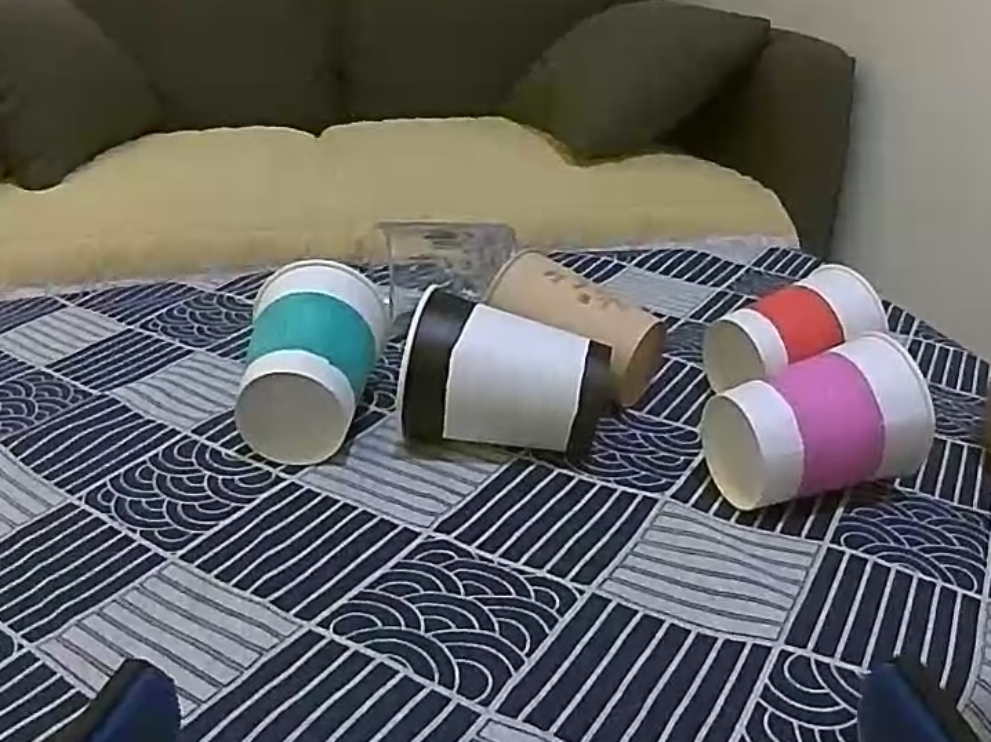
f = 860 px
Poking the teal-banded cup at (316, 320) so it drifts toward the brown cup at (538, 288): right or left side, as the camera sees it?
left
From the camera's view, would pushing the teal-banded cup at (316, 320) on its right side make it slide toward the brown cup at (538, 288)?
no
